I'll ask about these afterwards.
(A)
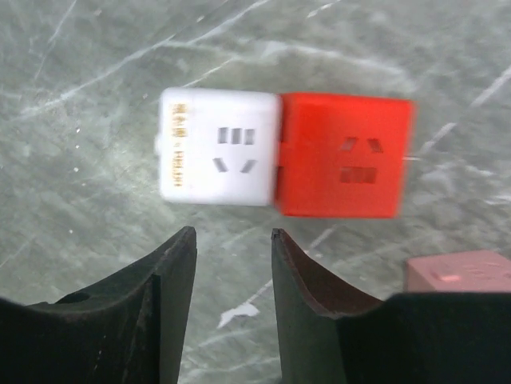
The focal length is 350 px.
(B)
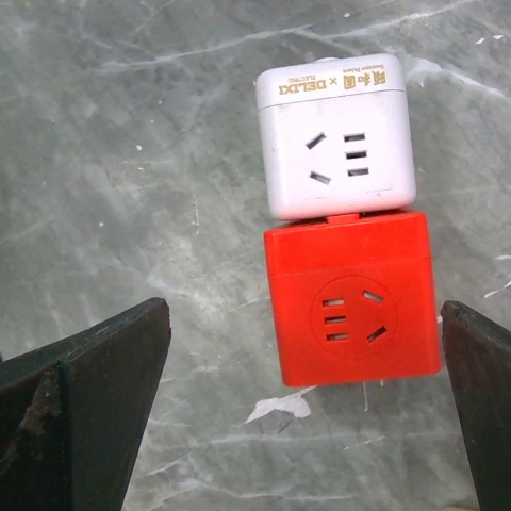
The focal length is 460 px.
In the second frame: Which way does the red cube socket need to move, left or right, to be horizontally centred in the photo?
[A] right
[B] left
[B] left
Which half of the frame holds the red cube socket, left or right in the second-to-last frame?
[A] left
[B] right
[B] right
